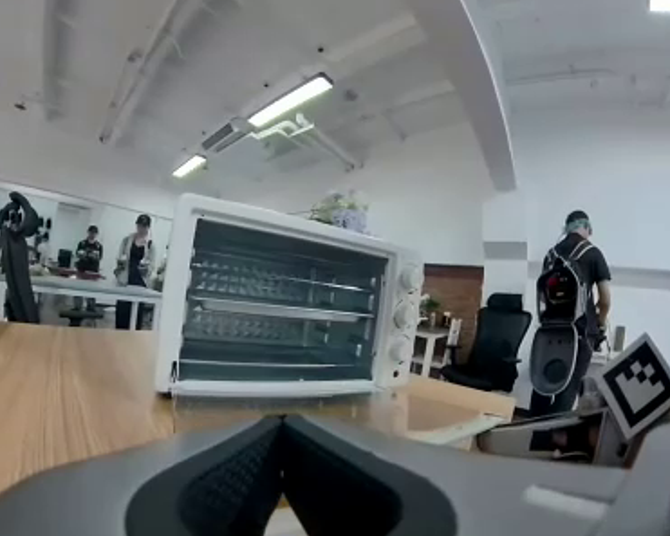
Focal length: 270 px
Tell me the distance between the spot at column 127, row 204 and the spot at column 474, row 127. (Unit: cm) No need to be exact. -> 568 cm
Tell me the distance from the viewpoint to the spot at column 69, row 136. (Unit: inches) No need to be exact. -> 137 in
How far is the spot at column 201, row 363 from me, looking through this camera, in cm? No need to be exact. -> 33 cm
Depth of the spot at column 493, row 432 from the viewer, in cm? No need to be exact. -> 23 cm
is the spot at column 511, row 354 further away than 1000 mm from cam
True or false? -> true
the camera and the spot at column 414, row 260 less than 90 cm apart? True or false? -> true
